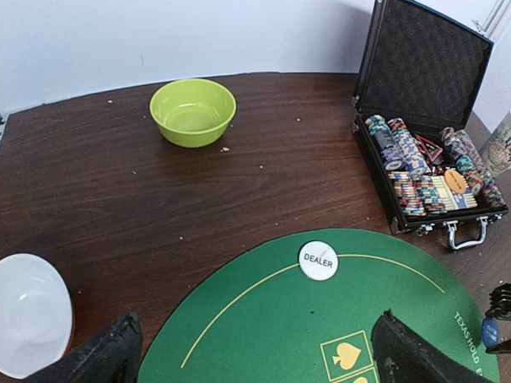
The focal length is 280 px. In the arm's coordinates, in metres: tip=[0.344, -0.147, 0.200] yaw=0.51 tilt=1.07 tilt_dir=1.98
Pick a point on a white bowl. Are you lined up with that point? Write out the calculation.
White bowl: pixel (24, 306)
Spot straight below the gripper: (226, 354)
Error right in the picture ~ -0.217 m
Error up in the picture ~ 0.011 m
Picture right, in the arm's axes = (cos(yaw), sin(yaw)) = (cos(0.51), sin(0.51)) = (0.873, 0.488)
Picture up, in the arm's axes = (-sin(yaw), cos(yaw)) = (-0.488, 0.873)
Move = error right * picture right + error up * picture up = -0.217 * (0.873, 0.488) + 0.011 * (-0.488, 0.873) = (-0.195, -0.096) m
Target = tip + move = (0.344, -0.147) + (-0.195, -0.096) = (0.149, -0.243) m
Length of the move = sqrt((-0.195)**2 + (-0.096)**2) = 0.217 m
Lined up (within 0.02 m)? 0.217 >= 0.02, so no
